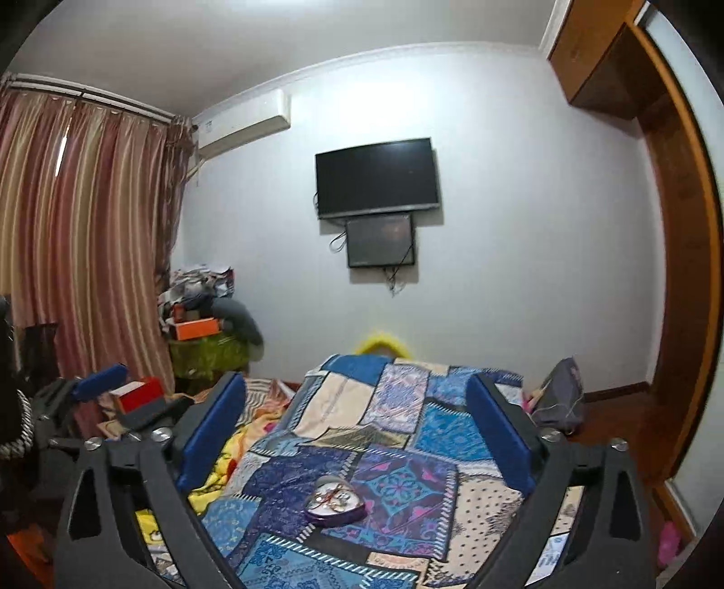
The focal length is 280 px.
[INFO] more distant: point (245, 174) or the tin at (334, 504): point (245, 174)
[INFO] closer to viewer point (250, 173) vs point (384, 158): point (384, 158)
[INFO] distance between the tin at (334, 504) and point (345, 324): 5 feet
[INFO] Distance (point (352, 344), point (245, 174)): 5 feet
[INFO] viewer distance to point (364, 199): 5 feet
